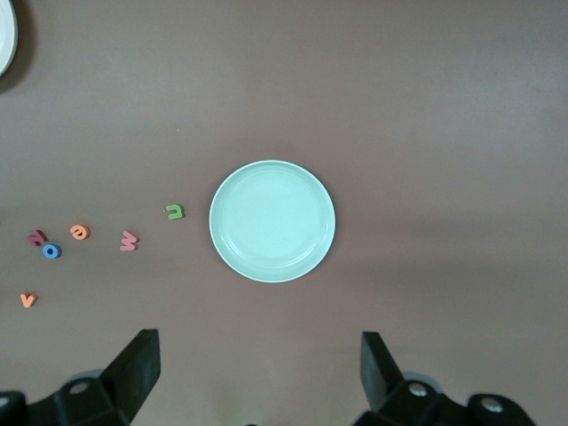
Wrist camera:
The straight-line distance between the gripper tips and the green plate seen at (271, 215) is forty centimetres.
